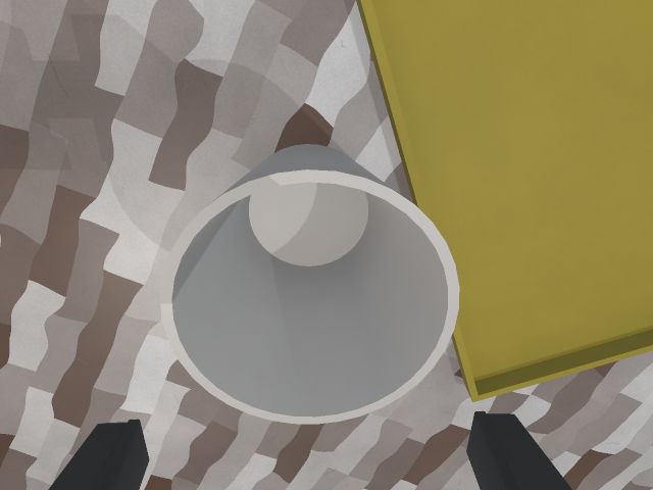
Q1. Would you say the spot at pixel (505, 377) sits under 3.6 inches away from the camera? (Y/N)
A1. N

Q2. Would you say the cup seen at (309, 291) sits under 20 inches away from the camera? (Y/N)
A2. Y

Q3. Would you say the spot at pixel (143, 4) sits under 4 inches away from the camera? (Y/N)
A3. N

